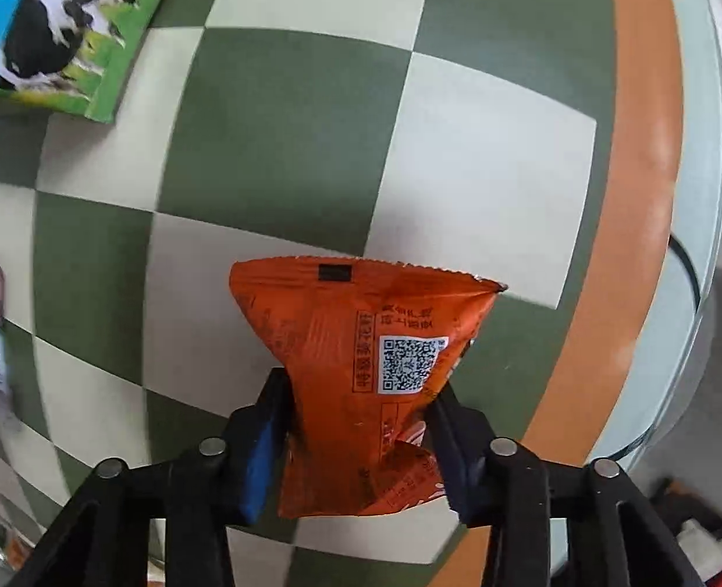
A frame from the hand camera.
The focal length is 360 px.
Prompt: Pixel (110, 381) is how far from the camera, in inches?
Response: 5.8 in or so.

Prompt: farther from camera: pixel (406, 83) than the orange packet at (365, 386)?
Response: yes

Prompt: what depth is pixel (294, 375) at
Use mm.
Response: 96 mm or so.

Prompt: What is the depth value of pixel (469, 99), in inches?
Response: Approximately 4.6 in.

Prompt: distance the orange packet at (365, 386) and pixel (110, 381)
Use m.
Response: 0.141 m or so.

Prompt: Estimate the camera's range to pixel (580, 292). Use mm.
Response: Roughly 133 mm.

